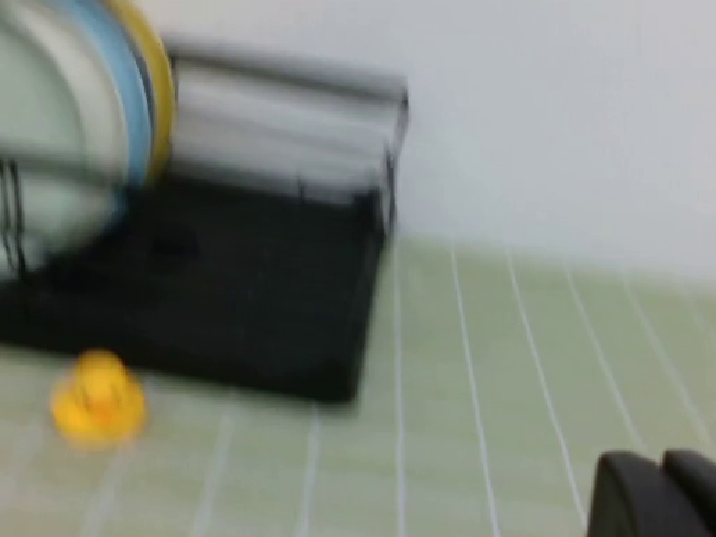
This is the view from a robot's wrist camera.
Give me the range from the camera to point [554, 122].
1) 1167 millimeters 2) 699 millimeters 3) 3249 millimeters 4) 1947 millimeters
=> 2) 699 millimeters
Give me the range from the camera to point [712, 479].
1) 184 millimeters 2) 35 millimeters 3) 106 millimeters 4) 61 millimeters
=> 3) 106 millimeters
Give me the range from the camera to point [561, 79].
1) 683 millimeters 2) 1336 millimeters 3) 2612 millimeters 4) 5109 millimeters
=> 1) 683 millimeters
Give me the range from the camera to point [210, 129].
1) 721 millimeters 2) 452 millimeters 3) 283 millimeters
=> 1) 721 millimeters
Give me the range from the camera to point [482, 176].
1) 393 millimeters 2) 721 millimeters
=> 2) 721 millimeters
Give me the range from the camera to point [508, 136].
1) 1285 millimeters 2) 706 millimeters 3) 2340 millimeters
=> 2) 706 millimeters
